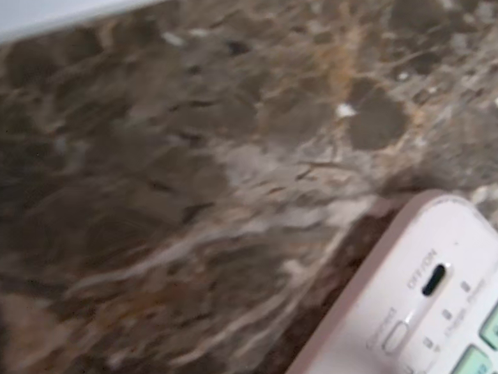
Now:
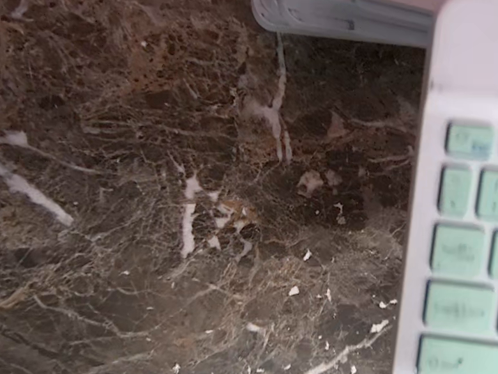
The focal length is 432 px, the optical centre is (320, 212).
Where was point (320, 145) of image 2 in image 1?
out of view
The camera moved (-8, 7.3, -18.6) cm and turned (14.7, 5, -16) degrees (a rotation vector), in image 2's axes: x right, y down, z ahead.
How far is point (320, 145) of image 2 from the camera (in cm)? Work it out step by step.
In image 1: out of view, so can't triangulate
Estimated depth ≈ 25.5 cm
